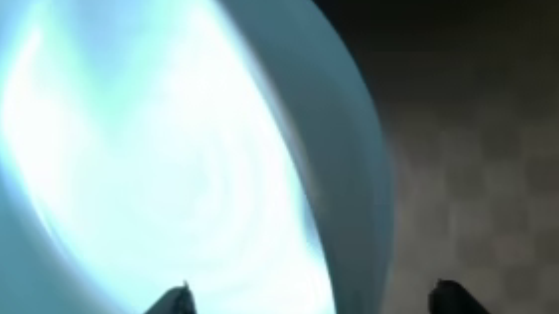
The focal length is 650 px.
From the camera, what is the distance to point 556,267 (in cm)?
21.1

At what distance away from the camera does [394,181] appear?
218mm

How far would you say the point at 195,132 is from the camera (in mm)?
133

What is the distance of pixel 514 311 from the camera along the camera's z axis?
21.9 centimetres

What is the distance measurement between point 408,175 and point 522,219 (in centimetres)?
3.9

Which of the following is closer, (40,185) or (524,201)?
(40,185)

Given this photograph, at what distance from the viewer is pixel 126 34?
133mm

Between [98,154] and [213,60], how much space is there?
0.120 feet

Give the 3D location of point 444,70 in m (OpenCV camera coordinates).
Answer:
(0.053, -0.028, 0.203)

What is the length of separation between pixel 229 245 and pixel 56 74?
2.10 inches

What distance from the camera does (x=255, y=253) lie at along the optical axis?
5.22 inches

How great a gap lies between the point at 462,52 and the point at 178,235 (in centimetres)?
11.1

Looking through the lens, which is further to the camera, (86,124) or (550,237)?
(550,237)

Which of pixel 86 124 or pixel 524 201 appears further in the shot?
pixel 524 201

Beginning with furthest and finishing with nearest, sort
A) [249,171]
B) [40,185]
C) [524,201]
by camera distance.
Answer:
[524,201] > [40,185] > [249,171]

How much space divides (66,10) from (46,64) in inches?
0.55

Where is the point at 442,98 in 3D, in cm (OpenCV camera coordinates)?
(5.3, -1.9, 20.6)

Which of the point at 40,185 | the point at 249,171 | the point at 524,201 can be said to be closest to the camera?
the point at 249,171

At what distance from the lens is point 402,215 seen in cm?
22.0

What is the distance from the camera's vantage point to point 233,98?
0.418 feet

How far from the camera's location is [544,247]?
0.690 ft

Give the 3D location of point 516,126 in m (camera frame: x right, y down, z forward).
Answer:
(0.075, -0.010, 0.202)

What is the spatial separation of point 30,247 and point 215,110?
5.8 centimetres
